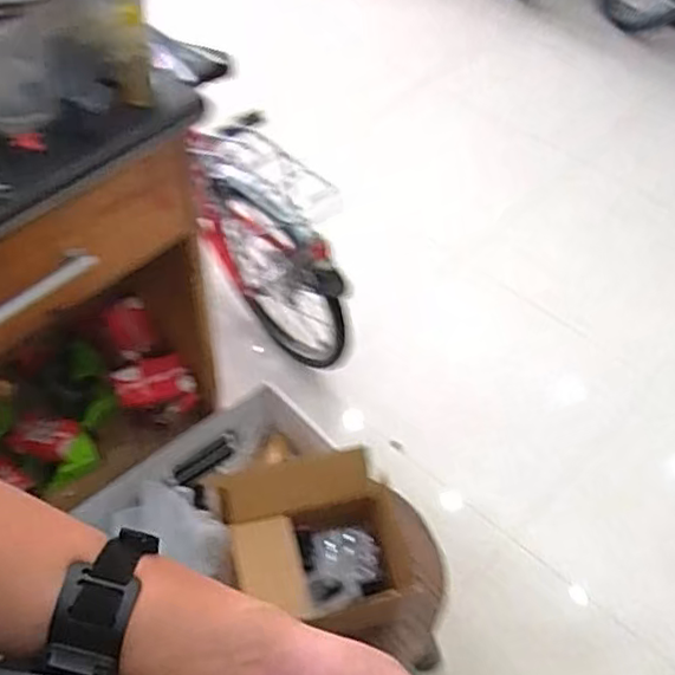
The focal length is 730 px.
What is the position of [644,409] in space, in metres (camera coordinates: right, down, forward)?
(0.726, 0.180, 1.788)

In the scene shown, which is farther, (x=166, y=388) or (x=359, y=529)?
(x=166, y=388)

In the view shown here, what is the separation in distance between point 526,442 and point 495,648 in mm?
522

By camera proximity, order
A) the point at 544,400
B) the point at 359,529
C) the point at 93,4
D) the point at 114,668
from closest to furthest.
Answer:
the point at 114,668
the point at 93,4
the point at 359,529
the point at 544,400

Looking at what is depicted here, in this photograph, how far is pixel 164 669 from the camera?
0.334 meters

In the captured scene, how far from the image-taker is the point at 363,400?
186.8 cm

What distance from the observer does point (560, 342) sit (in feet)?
6.495

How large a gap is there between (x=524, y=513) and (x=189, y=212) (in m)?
1.007

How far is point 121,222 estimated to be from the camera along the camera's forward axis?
41.08 inches

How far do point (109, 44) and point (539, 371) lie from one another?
4.395ft

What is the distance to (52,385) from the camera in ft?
4.921

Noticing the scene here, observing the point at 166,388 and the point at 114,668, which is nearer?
the point at 114,668

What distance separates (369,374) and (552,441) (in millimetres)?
484

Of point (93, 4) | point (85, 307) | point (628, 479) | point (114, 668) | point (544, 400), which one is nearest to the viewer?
point (114, 668)

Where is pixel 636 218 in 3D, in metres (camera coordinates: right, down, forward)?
(0.852, -0.327, 2.245)

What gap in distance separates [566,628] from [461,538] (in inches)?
10.98

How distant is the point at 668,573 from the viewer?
1517 mm

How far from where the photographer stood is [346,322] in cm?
158.2

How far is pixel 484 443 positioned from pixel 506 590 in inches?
14.79

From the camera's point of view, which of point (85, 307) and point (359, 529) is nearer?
point (359, 529)

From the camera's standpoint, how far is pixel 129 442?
148.9 cm

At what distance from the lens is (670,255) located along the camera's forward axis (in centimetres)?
219.9

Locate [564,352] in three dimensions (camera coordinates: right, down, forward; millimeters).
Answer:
(582, 50, 1951)
